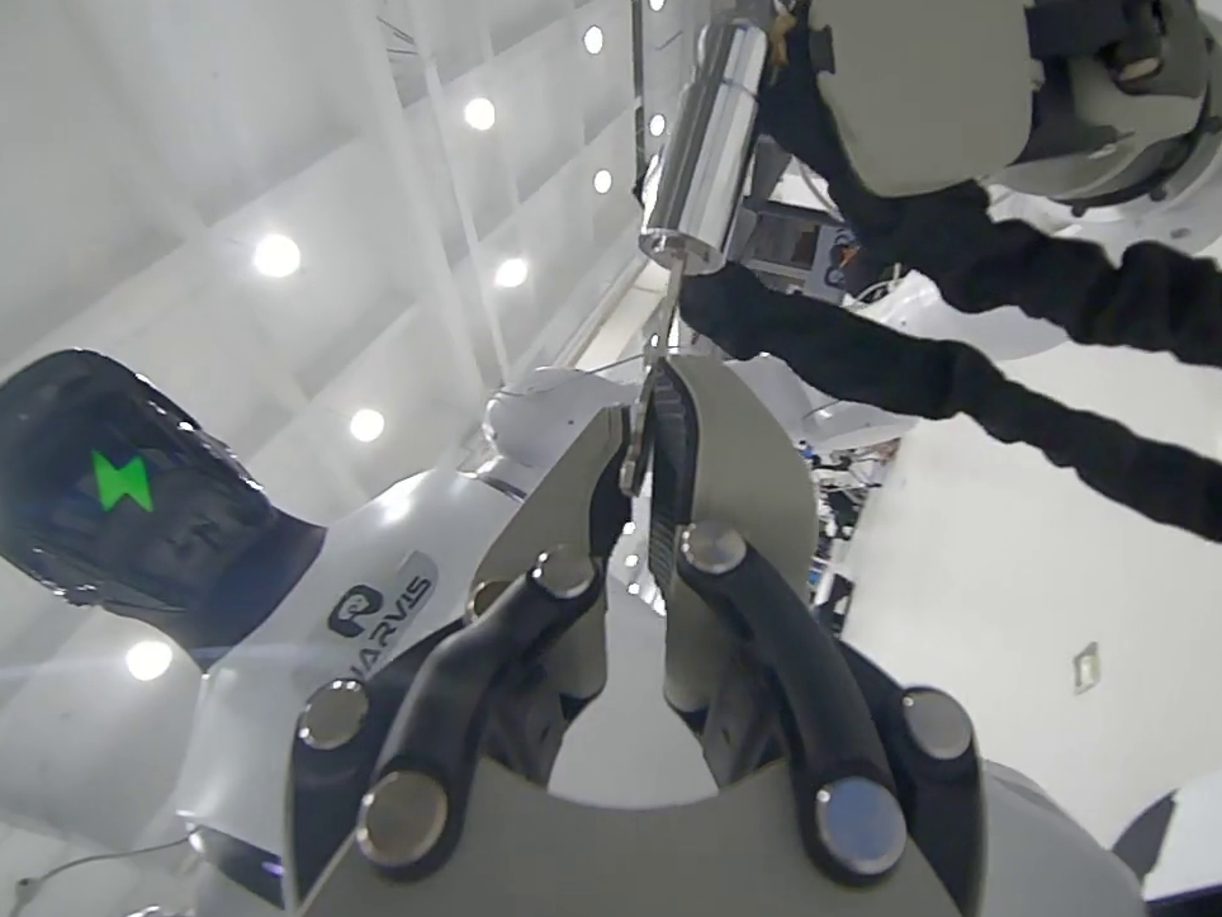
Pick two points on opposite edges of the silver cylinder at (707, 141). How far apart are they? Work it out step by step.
Physical span ≈ 1.6 cm
Endpoints: (672, 133), (749, 152)
Apparent span = √((749 − 672)² + (152 − 133)²) = 79 px
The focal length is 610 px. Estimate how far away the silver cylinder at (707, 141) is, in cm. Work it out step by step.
Depth = focal length × physical span ÷ apparent span = 610 × 1.6 ÷ 79 = 12.4 cm
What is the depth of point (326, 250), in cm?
337.3
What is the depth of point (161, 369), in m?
2.780
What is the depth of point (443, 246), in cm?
409.1
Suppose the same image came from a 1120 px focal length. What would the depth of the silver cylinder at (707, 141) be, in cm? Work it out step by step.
Depth = focal length × physical span ÷ apparent span = 1120 × 1.6 ÷ 79 = 22.7 cm
